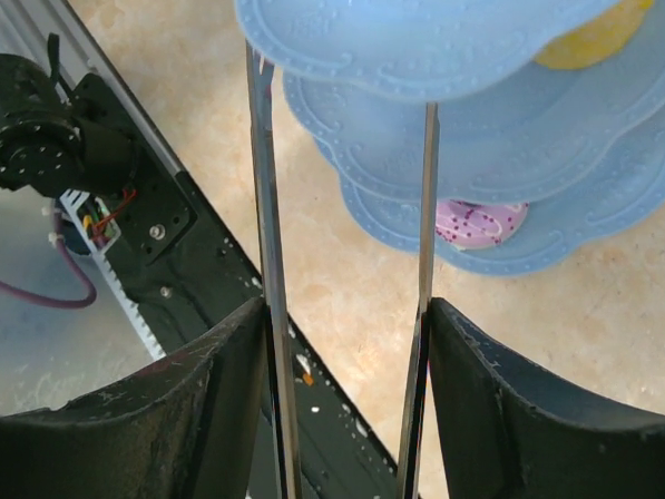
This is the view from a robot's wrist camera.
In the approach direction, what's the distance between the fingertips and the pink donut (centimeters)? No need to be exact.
12 cm or so.

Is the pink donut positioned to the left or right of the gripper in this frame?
Confirmed: right.

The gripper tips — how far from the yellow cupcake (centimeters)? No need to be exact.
17 cm.

